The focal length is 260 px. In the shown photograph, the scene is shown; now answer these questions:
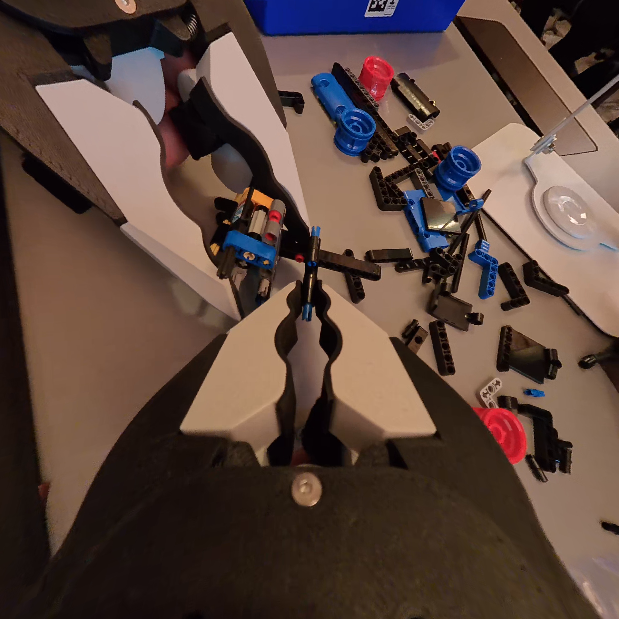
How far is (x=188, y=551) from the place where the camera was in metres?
0.042

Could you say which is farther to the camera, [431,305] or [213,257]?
[431,305]

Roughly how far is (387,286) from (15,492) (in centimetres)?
21.9

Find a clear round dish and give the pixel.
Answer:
(566, 207)

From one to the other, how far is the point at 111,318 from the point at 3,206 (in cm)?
9.0

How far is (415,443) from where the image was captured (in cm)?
6.1

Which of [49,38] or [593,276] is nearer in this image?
[49,38]

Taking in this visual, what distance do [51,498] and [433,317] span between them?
9.29 inches

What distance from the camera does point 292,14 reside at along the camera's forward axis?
24.4 cm

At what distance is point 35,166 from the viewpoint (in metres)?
0.099

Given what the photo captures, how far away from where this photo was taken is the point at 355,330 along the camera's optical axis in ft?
0.316

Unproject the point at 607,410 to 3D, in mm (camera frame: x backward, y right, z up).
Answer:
(-208, 239, -81)

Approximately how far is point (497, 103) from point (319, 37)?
0.748 ft

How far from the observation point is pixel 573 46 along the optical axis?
54.56 inches

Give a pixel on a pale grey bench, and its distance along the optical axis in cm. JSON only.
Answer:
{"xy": [318, 207], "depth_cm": 20.3}

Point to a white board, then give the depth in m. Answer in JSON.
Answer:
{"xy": [509, 157], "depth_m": 0.282}

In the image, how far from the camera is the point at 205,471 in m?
0.052

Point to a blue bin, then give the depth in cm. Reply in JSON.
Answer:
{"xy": [351, 16], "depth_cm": 27.2}

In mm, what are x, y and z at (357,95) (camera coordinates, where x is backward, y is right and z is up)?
(-246, 46, 203)

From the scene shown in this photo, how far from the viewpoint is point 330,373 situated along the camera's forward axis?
7.9 centimetres

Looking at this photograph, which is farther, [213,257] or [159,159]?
[213,257]
